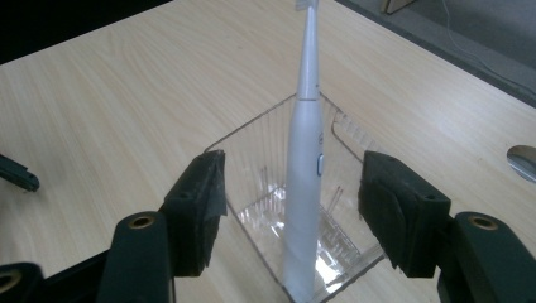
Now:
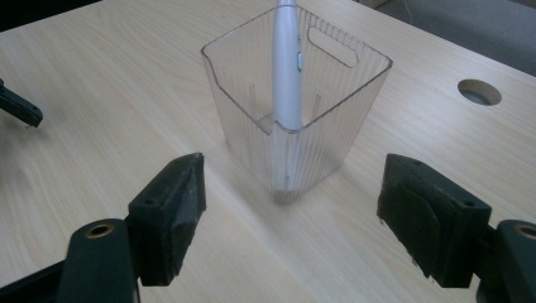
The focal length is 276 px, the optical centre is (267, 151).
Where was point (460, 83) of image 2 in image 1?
[511, 149]
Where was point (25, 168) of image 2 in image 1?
[19, 239]
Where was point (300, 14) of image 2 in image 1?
[324, 108]
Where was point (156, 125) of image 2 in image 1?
[158, 191]
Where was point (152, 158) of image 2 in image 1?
hidden
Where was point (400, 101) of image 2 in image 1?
[435, 173]
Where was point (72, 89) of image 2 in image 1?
[75, 137]
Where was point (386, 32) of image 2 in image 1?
[423, 74]
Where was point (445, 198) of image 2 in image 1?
on the gripper
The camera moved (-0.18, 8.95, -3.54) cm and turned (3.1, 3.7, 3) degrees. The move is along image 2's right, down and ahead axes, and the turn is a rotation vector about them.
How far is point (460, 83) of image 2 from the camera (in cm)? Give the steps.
In image 1: (511, 149)
Lens distortion: small
With the camera's turn undone = (511, 149) rotated by (-3.1, -3.7, -3) degrees = (481, 152)
Disparity in y = 152 - 83 = 69 px
Pixels from centre = 152 - 151 = 1 px
Depth = (focal length × move down - pixels from centre × move ahead) / disparity = (276 × 8.95 - 1 × (-3.54)) / 69 = (2470.2 - (-3.54)) / 69 = 2473.74 / 69 = 35.9 cm
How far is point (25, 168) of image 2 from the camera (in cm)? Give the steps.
In image 1: (19, 239)
Lens distortion: small
With the camera's turn undone = (19, 239) rotated by (-3.1, -3.7, -3) degrees = (-15, 277)
Disparity in y = 277 - 168 = 109 px
Pixels from centre = 277 - 151 = 126 px
Depth = (focal length × move down - pixels from centre × move ahead) / disparity = (276 × 8.95 - 126 × (-3.54)) / 109 = (2470.2 - (-446.04)) / 109 = 2916.24 / 109 = 26.8 cm
